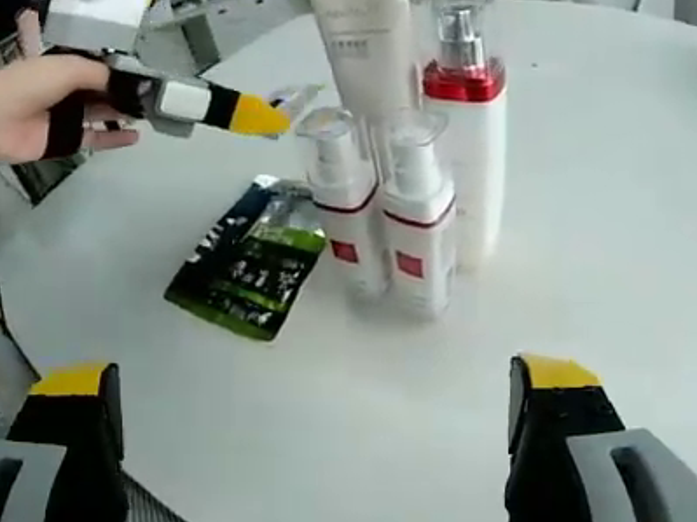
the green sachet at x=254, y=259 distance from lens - 0.279 m
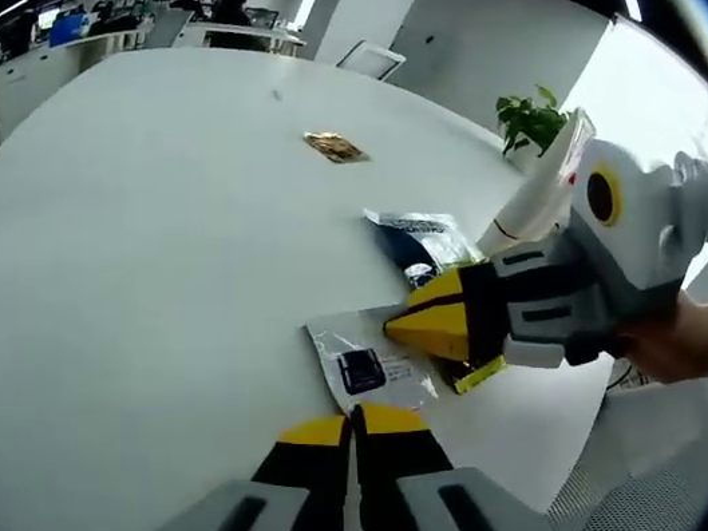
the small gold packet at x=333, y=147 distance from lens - 0.311 m
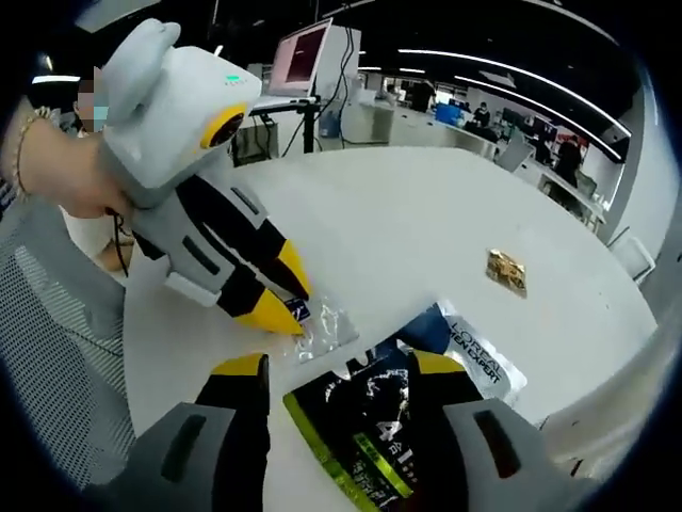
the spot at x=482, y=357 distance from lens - 0.142 m
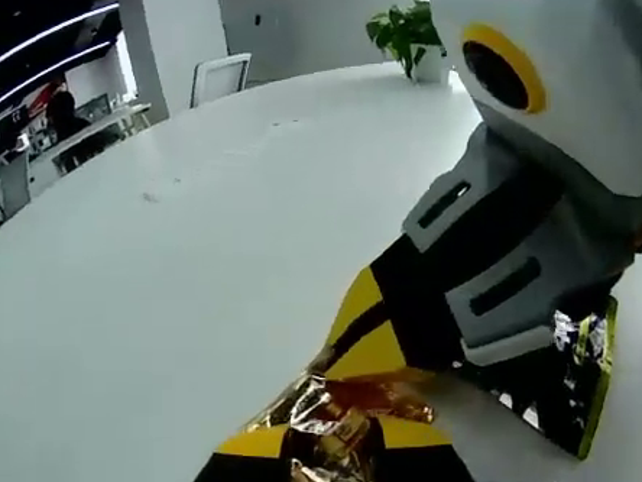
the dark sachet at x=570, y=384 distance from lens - 0.104 m
